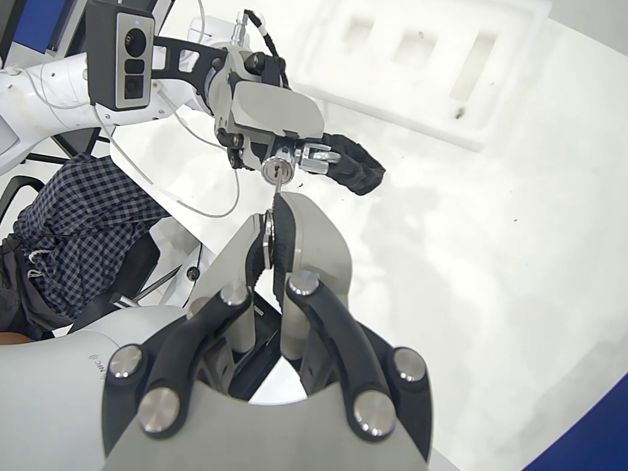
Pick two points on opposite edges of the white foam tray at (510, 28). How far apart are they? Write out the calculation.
Real size ≈ 31.3 cm
Opposite edges: (318, 12), (515, 78)
Apparent size = √((515 - 318)² + (78 - 12)²) = 208 px
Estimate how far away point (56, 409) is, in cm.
28.6
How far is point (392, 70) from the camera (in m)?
0.422
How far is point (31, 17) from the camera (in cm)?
149.1
